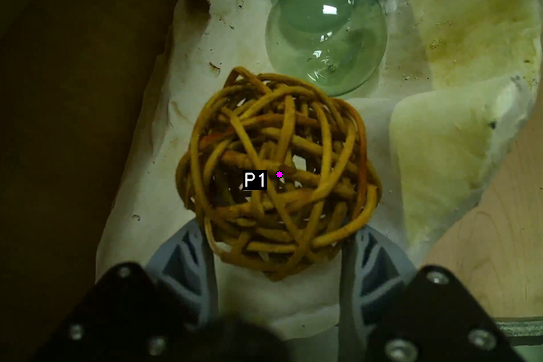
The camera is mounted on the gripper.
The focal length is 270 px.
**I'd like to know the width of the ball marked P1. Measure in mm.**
It's about 71 millimetres across.

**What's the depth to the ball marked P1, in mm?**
The camera is 90 millimetres from the ball marked P1.

